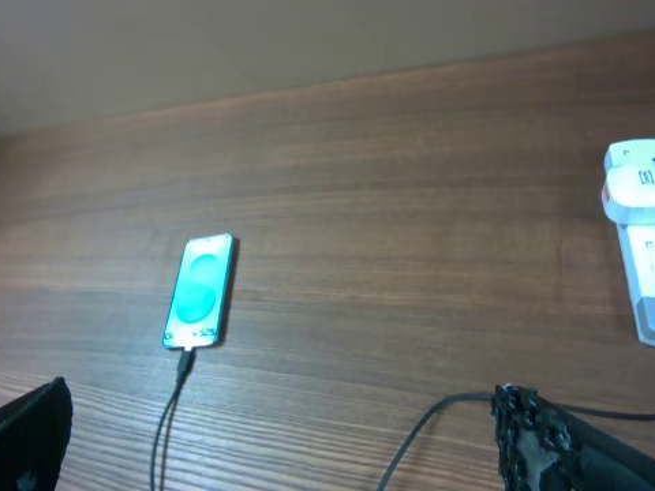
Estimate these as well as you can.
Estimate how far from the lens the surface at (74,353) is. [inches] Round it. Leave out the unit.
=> 20
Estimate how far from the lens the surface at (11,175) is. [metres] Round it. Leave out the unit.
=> 0.79
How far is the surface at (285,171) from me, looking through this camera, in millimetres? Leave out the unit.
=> 597
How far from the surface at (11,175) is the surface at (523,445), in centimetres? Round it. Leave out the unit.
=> 97
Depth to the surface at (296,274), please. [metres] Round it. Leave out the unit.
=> 0.49
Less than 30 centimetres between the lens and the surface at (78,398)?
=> Nope
